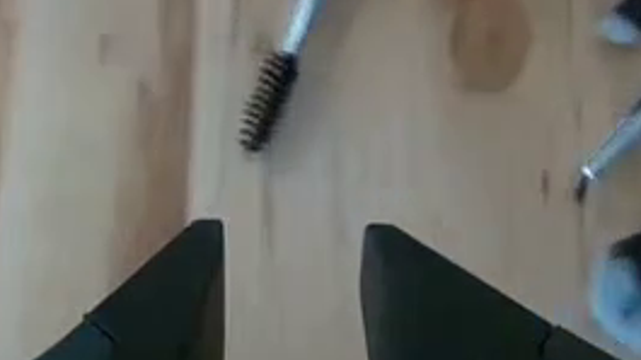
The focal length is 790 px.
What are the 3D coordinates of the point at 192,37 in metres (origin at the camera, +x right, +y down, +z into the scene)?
(-0.031, -0.034, 0.182)

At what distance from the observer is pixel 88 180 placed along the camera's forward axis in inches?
6.75

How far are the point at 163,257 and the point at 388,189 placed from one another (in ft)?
0.277

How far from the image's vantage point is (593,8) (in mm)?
179

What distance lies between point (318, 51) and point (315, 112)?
15mm

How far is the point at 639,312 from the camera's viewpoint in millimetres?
148

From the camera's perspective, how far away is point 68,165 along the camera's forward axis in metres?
0.173

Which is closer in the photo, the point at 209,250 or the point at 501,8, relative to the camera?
the point at 209,250

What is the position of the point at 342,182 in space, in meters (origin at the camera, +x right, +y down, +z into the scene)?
(0.004, 0.000, 0.168)

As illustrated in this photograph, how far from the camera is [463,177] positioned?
0.168 m

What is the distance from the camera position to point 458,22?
0.180m

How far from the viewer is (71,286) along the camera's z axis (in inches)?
6.44

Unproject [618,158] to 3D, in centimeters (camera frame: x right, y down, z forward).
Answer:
(6.0, -0.5, 16.7)

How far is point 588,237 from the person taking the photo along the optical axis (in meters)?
0.162

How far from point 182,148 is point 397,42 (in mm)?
54

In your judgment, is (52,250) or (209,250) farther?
(52,250)

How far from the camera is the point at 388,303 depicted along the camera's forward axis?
95 mm

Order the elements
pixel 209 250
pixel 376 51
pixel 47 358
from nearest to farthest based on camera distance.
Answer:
pixel 47 358, pixel 209 250, pixel 376 51

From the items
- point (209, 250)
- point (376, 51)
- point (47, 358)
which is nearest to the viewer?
point (47, 358)

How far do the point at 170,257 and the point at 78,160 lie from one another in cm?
9.3

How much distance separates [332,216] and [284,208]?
0.41 inches

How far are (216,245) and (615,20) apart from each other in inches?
4.59

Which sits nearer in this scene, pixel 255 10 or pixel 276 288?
pixel 276 288
